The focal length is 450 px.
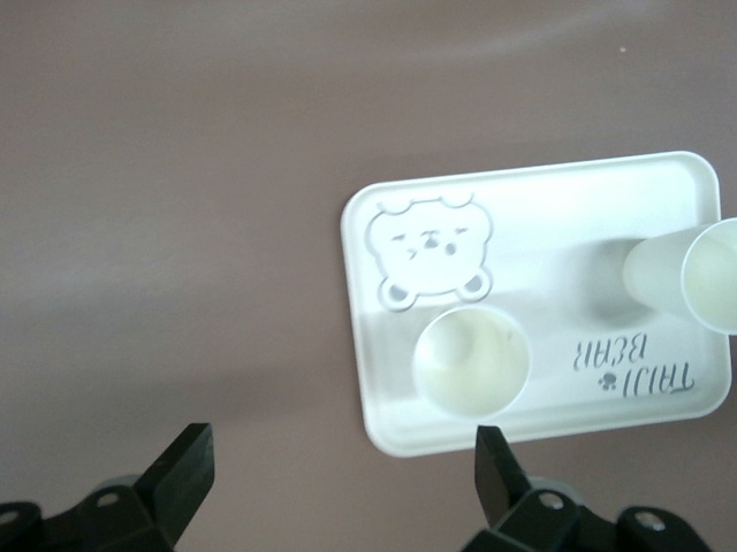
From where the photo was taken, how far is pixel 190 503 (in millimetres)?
135

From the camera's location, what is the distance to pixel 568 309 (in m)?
0.372

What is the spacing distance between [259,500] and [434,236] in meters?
0.264

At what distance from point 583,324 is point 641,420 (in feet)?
0.322

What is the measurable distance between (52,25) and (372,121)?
0.260 m

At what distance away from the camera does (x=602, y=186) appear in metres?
0.367

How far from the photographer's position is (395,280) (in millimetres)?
364

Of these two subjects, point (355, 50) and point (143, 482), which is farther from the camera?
point (355, 50)

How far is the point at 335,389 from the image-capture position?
36.8 centimetres

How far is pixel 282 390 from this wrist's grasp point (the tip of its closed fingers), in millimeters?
214

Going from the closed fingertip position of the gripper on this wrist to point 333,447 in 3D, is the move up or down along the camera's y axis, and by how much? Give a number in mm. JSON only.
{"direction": "down", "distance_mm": 77}

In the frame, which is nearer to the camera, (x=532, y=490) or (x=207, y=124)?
(x=532, y=490)

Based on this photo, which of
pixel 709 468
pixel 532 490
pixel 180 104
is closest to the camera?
pixel 532 490

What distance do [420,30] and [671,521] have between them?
0.365 meters

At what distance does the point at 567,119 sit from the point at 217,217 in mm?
297

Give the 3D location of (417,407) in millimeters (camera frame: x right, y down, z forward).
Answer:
(37, 105, 368)

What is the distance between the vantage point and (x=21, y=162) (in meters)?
0.350

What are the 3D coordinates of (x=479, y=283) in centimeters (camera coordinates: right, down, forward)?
(8.8, 0.2, 36.7)

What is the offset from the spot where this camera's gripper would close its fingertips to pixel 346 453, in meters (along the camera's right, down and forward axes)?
(-0.011, 0.082, 0.207)

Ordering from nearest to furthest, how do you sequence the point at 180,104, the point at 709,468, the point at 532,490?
the point at 532,490, the point at 180,104, the point at 709,468

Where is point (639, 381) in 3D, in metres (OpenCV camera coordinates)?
(0.228, 0.086, 0.378)

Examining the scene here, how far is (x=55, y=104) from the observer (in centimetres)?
34.9

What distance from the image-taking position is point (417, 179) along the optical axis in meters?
0.354

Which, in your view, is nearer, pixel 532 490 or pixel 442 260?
pixel 532 490

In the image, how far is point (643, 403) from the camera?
0.379 metres

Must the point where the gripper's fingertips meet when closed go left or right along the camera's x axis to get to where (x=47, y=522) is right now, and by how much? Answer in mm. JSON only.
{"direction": "left", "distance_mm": 67}

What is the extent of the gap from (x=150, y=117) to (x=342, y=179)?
0.160 meters
